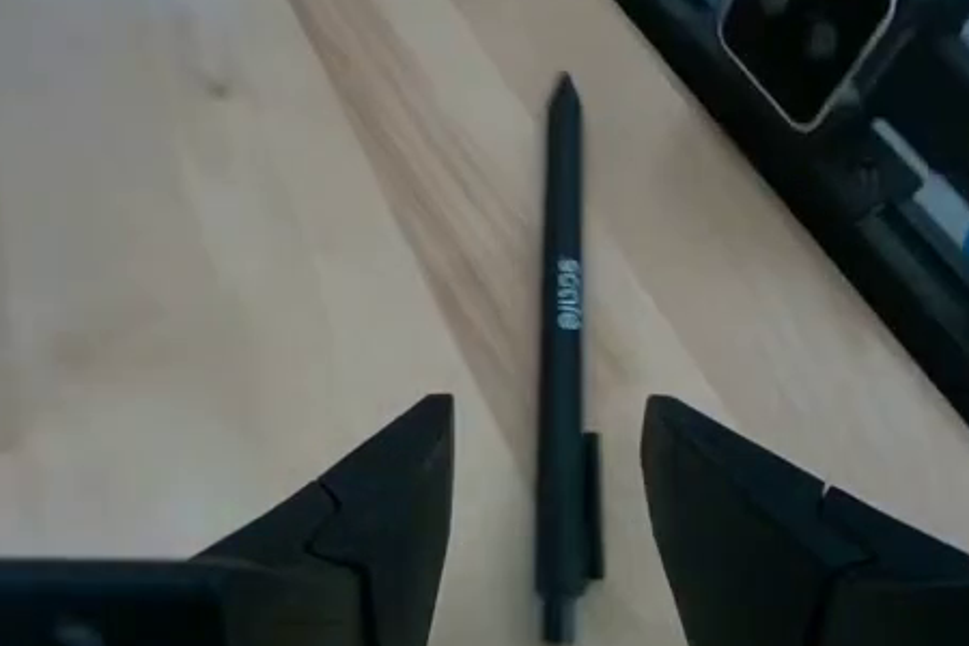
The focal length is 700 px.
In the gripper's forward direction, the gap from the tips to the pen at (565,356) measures 0.04 meters.
